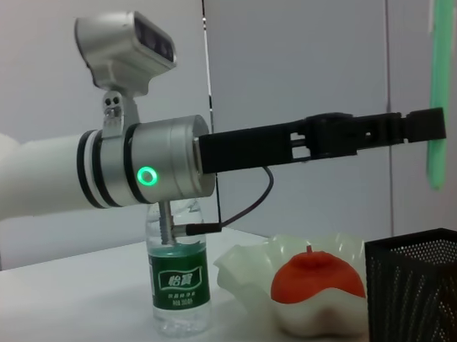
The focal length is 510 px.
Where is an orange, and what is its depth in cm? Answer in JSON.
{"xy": [317, 278], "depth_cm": 47.8}
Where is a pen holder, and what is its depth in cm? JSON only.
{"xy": [422, 311], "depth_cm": 33.1}
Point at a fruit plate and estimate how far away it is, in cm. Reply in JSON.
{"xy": [250, 264], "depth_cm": 59.4}
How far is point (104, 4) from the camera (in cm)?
87.9
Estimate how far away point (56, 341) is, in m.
0.528
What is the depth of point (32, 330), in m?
0.563
